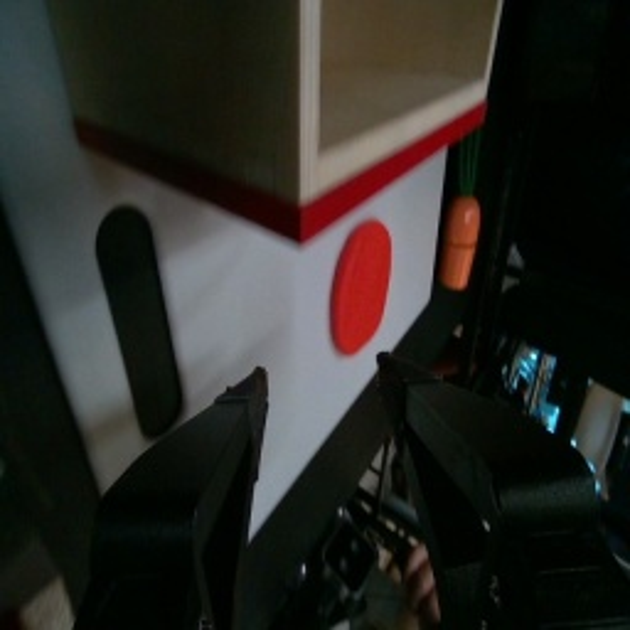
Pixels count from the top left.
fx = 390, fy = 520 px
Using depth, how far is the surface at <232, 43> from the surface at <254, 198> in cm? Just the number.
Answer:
2.0
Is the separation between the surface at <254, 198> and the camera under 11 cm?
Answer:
Yep
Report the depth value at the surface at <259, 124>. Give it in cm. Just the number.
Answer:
6.8
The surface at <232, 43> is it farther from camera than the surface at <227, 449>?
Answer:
Nope
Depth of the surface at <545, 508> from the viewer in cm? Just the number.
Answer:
7.1
